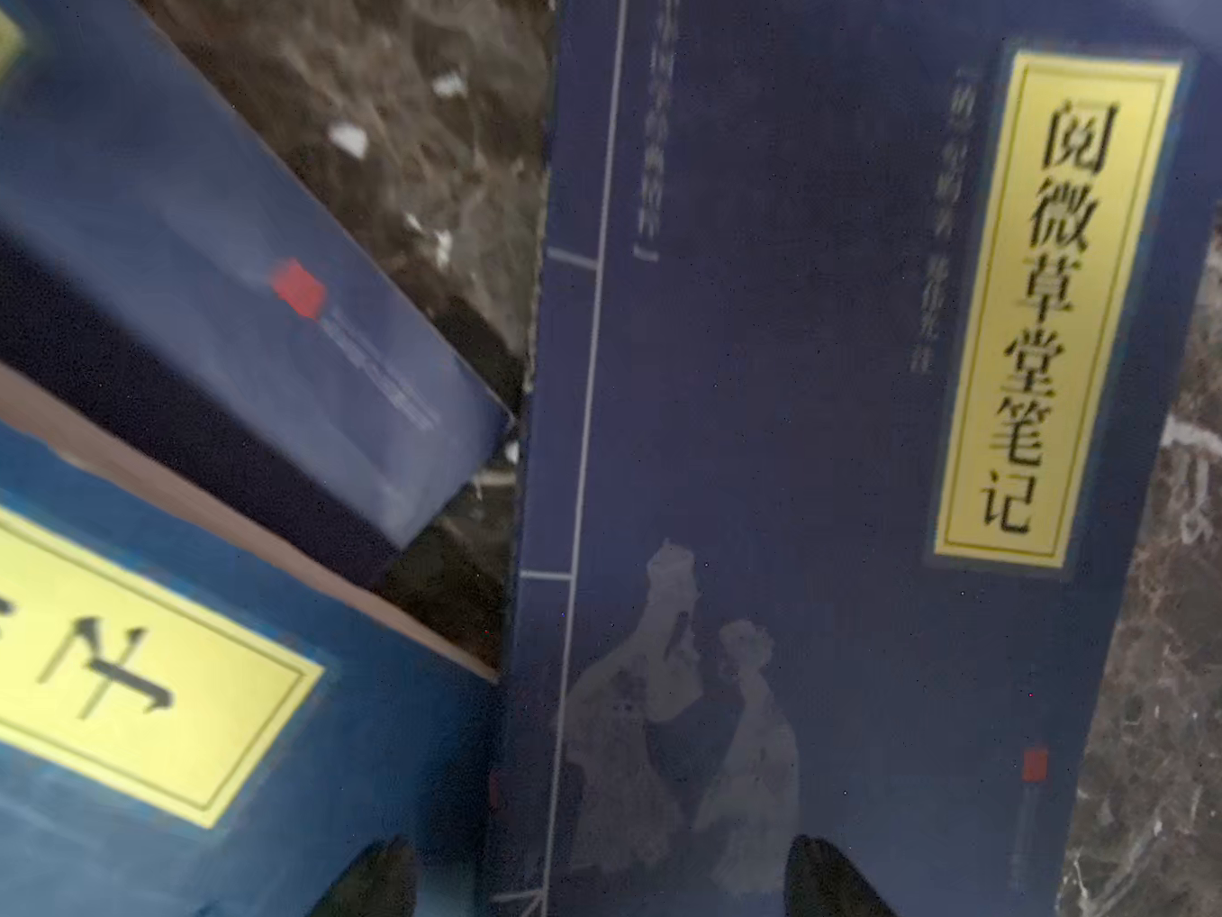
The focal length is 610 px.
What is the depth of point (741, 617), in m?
0.113
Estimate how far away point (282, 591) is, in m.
0.089
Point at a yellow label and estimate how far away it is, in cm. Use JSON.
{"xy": [1085, 109], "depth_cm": 11.7}
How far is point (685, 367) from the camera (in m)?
0.107
